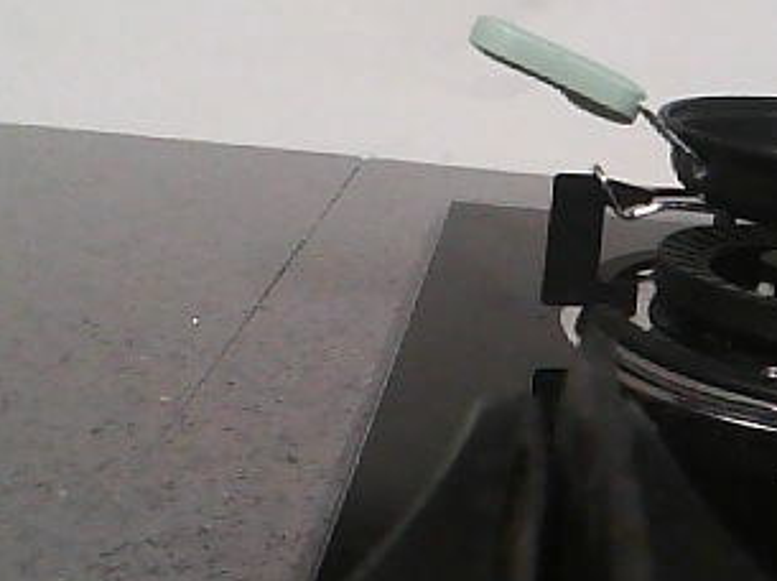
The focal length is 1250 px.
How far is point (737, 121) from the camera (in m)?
0.54
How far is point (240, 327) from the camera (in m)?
0.47
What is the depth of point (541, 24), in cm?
73.4
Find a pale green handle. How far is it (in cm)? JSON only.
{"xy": [594, 87], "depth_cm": 41.7}
